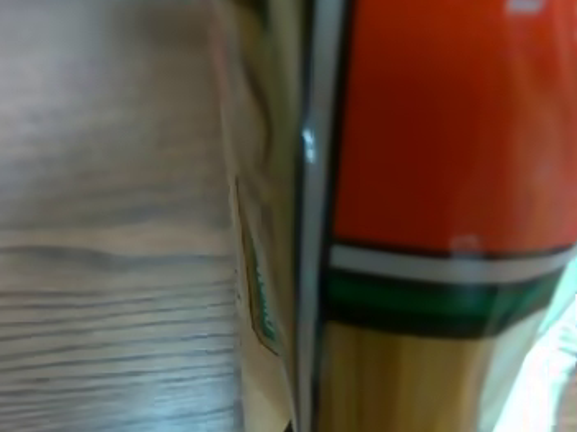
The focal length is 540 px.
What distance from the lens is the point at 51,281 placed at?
185 mm

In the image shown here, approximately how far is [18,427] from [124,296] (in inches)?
2.35

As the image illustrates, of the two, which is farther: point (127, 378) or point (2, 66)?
point (127, 378)

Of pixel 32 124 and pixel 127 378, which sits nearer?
pixel 32 124

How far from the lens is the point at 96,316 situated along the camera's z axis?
0.621ft

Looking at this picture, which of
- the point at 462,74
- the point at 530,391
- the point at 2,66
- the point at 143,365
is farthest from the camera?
the point at 530,391

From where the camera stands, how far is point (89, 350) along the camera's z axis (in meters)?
0.19

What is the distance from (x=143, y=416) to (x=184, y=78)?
0.394 ft

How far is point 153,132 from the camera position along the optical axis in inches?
7.06

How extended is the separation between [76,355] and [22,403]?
0.03 m

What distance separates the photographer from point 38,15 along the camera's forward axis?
16.9 centimetres

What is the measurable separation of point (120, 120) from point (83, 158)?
0.02 meters

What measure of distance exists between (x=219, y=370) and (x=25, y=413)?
0.216 ft

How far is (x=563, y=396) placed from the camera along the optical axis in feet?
0.73

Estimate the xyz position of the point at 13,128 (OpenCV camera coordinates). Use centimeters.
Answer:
(-8.1, -2.6, 17.5)

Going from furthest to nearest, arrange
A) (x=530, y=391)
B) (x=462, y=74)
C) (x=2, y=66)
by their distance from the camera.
(x=530, y=391) > (x=2, y=66) > (x=462, y=74)

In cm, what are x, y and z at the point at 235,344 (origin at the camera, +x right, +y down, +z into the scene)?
(-1.9, 4.7, 19.8)

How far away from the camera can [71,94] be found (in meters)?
0.17

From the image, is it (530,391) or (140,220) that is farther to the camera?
(530,391)

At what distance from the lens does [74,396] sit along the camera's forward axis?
0.19 metres

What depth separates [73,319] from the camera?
7.43 inches

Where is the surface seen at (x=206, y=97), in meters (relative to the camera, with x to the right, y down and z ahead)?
(-0.025, -0.038, 0.179)

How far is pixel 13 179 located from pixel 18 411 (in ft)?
0.26
